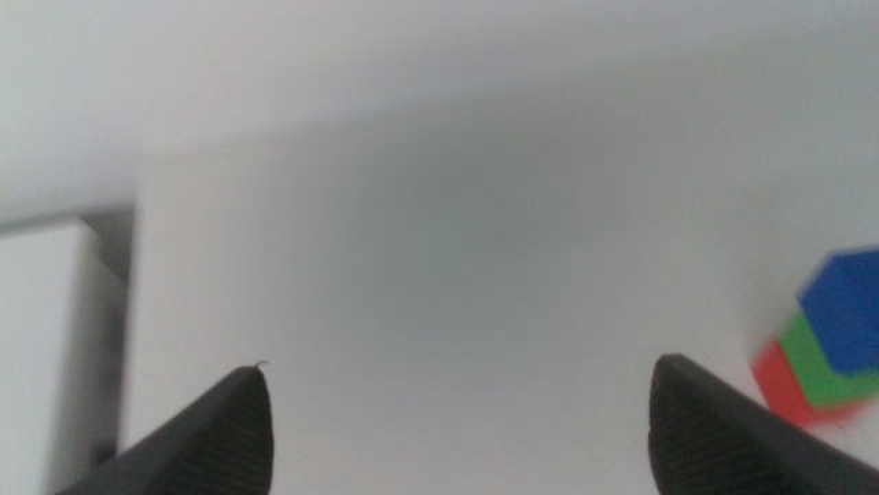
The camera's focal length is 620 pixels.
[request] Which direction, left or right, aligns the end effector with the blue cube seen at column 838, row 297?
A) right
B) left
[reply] A
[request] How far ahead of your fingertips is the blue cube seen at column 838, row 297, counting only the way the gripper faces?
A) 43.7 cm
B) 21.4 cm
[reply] B
